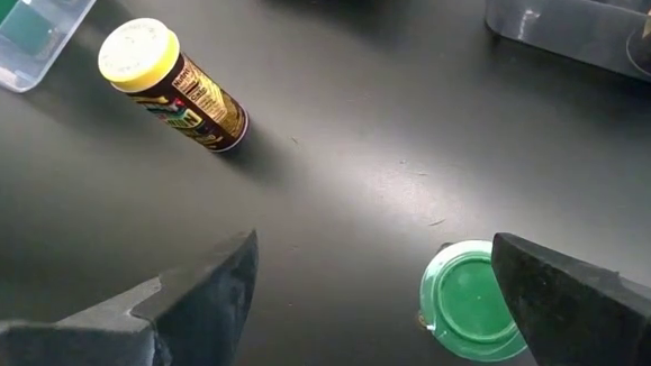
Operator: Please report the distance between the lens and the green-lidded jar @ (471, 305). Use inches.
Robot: 5.3
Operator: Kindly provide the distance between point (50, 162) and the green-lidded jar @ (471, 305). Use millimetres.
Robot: 430
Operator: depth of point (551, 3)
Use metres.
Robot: 0.222
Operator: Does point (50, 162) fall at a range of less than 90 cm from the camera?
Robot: yes
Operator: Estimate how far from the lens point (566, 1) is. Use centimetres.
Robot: 21.4
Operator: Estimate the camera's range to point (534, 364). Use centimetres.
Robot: 21.1
